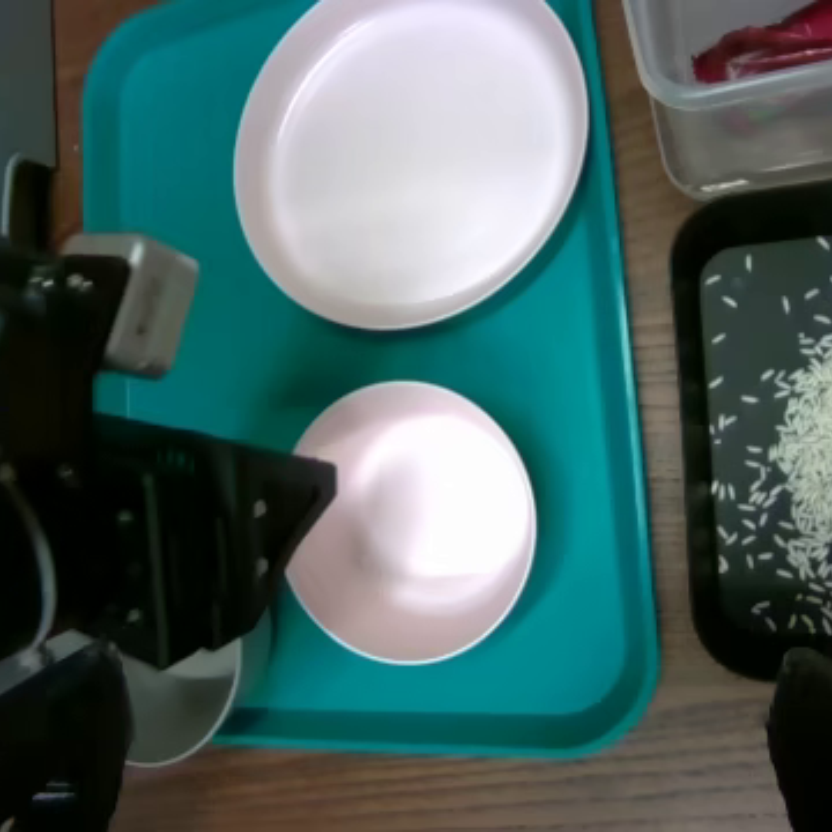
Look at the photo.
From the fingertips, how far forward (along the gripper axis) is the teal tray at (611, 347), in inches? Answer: 9.9 inches.
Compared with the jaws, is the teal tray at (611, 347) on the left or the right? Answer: Right.
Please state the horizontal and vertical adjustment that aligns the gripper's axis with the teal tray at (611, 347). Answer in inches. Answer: Right 2.9 inches / down 1.7 inches.
